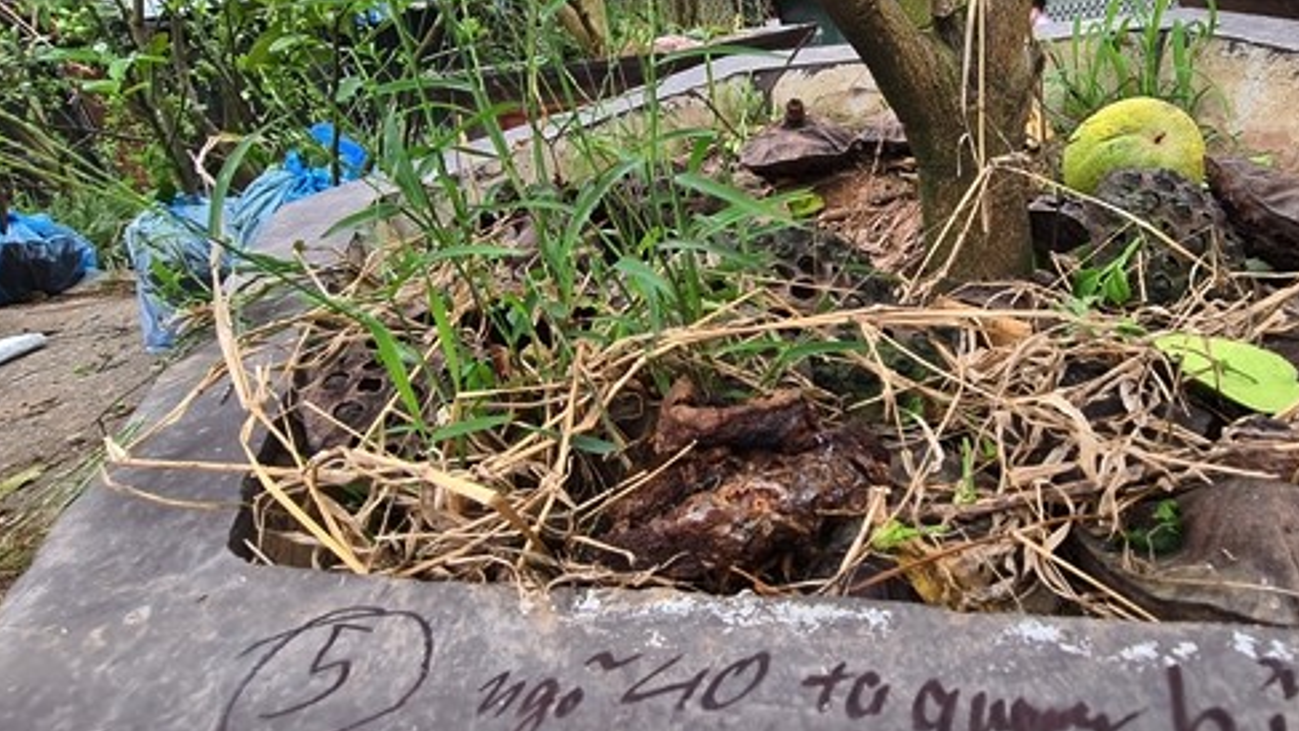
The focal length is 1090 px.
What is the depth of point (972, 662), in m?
0.367
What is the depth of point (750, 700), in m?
0.364
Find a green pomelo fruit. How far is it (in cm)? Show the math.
Position in the image: (1134, 142)
Opposite edges: (1068, 153), (1204, 137)
Size in the image = sqrt((1204 - 1068)^2 + (153 - 137)^2) = 137 px
Actual size ≈ 10.0 cm
Distance = focal length * actual size / size in the image = 1090 * 10.0 / 137 = 79.6 cm
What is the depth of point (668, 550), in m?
0.473
